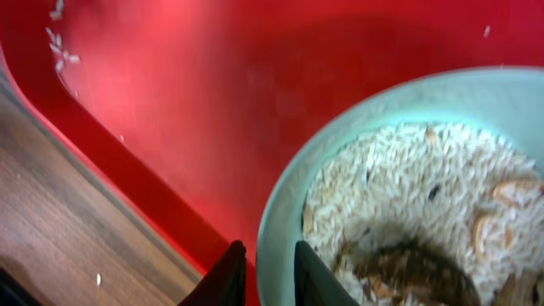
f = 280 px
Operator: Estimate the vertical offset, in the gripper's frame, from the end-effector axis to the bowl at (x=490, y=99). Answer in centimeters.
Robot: Shift 5.0 cm up.
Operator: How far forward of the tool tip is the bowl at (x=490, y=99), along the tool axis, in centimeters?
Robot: Roughly 1.8 cm ahead of the tips.
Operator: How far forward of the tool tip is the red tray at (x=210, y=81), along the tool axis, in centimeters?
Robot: Roughly 6.0 cm ahead of the tips.
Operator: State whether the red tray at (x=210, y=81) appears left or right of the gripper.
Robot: Left for the red tray at (x=210, y=81).
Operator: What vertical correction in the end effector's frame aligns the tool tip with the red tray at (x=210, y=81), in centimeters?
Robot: It's 4.8 cm up.
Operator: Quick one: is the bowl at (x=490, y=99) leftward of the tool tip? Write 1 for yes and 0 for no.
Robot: 0
